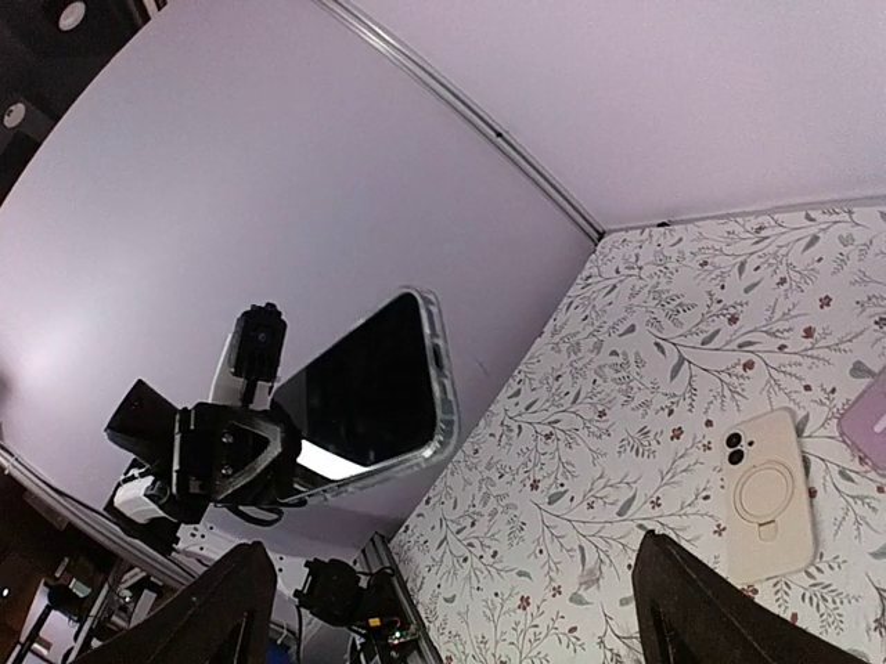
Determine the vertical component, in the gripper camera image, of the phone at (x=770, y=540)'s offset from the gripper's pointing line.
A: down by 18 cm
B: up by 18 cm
A

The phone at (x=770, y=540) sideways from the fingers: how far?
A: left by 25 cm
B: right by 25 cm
B

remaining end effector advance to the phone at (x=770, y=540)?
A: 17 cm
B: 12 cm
B

